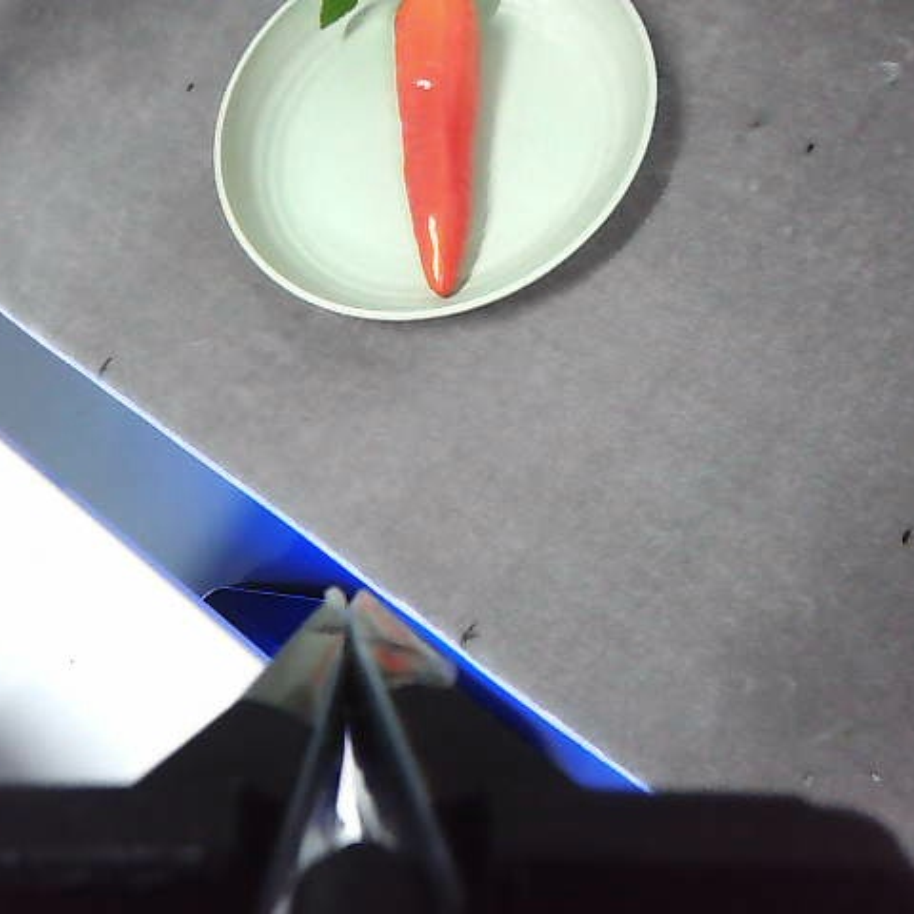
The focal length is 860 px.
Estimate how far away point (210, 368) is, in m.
0.40
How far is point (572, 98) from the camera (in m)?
0.39
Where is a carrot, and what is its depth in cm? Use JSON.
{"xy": [435, 29], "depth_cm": 37.5}
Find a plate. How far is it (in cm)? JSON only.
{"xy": [307, 157], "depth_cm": 42.0}
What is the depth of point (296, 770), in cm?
8.3
